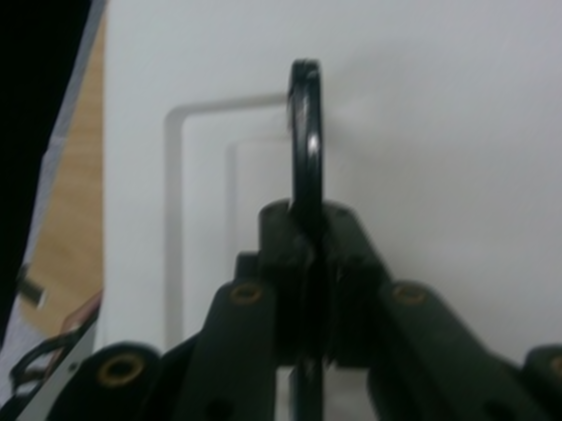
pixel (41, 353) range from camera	26 centimeters
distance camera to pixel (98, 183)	42 centimeters
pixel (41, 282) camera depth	44 centimeters
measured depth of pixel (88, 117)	44 centimeters
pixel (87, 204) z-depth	42 centimeters
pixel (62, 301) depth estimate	42 centimeters
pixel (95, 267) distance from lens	41 centimeters
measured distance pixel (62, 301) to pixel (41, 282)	4 centimeters
